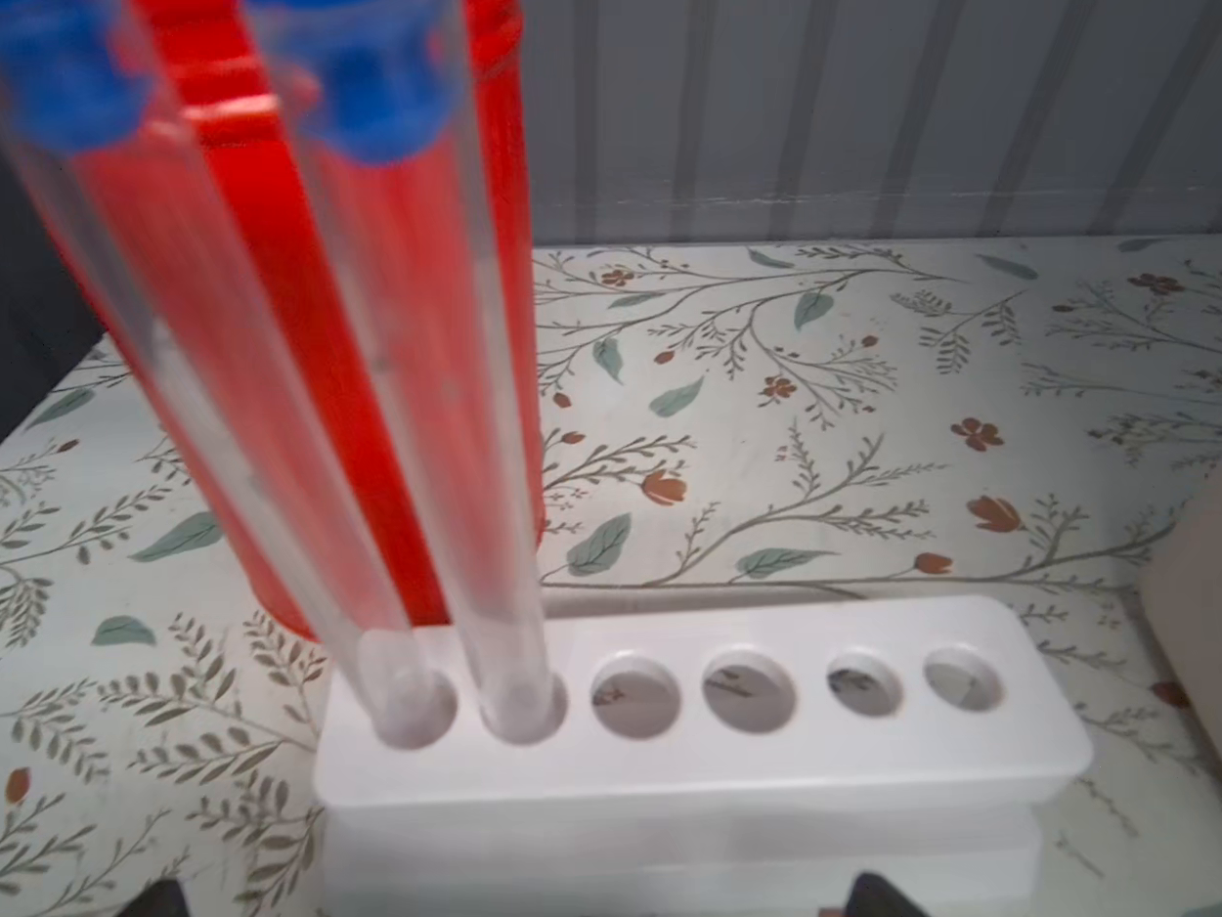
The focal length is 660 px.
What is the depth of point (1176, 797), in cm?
15.4
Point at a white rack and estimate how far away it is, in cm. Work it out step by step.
Location: (692, 764)
Edges: (313, 774), (1092, 744)
Size in the image = sqrt((1092 - 313)^2 + (774 - 744)^2) = 780 px
Real size ≈ 13.9 cm
Distance from the camera = focal length * real size / size in the image = 660 * 13.9 / 780 = 11.8 cm
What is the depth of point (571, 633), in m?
0.14
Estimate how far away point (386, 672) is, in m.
0.11
